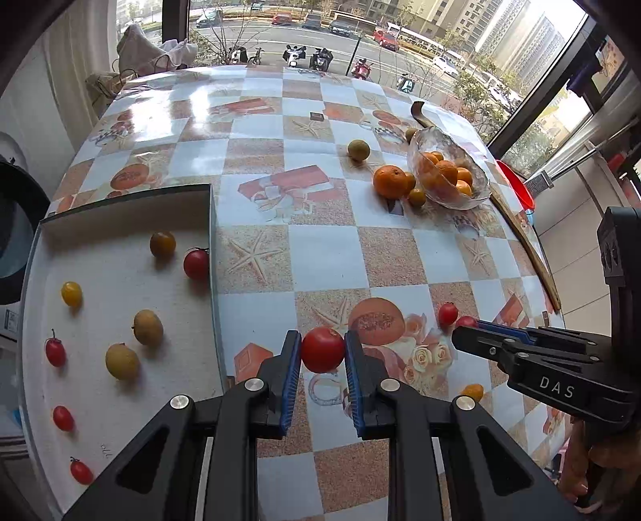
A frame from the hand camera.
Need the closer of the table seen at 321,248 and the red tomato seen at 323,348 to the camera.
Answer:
the red tomato
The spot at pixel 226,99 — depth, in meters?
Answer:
0.284 m
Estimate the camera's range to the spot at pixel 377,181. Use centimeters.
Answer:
24.8 cm
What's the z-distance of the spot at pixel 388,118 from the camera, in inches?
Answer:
13.9 in
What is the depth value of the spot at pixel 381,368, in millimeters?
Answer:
91 mm
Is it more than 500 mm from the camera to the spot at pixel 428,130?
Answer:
no
